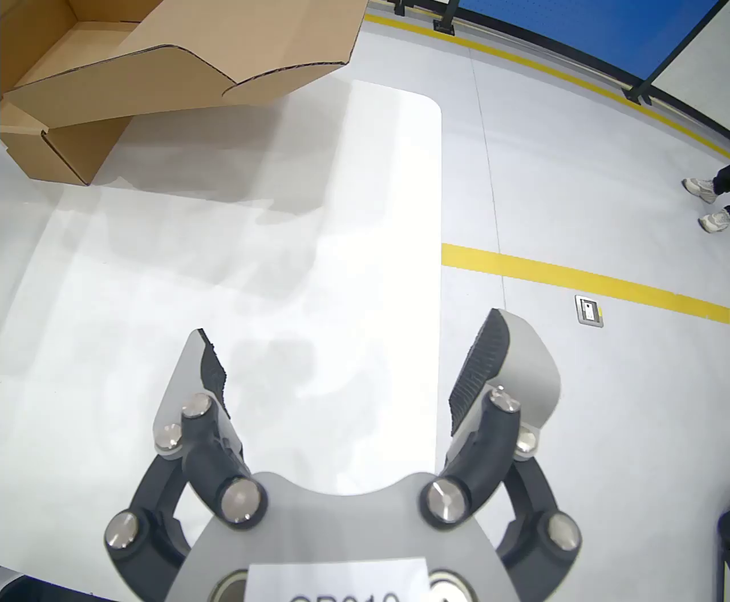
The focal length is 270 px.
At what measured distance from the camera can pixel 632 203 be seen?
1163 millimetres

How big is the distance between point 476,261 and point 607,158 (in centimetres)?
99.2

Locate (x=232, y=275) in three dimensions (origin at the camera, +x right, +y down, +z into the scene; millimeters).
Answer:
(-115, -21, 252)

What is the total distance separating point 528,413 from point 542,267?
1123mm

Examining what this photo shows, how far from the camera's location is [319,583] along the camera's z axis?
46 mm

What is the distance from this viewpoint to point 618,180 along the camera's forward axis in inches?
47.03

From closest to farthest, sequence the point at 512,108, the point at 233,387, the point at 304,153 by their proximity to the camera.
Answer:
the point at 233,387 < the point at 304,153 < the point at 512,108

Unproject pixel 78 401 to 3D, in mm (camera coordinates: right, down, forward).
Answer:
(-214, 79, 202)

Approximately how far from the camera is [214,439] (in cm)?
7.2

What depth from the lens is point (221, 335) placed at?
23.3 cm

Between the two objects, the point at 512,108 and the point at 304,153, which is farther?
the point at 512,108

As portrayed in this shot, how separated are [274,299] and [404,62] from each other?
1.553 m

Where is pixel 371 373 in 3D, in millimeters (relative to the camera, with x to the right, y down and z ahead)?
(12, 65, 240)

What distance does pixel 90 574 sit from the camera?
6.49 inches

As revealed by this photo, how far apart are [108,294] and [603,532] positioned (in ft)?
4.414

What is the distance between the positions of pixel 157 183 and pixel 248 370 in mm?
218

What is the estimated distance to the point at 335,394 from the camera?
0.230m

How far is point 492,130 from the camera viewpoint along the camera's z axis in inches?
46.19

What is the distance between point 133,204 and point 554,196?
1.370 m

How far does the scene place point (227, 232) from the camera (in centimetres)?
26.5

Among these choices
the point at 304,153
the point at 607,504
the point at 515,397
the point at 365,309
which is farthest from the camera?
the point at 607,504

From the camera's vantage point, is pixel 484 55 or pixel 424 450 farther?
pixel 484 55

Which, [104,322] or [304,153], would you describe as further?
[304,153]
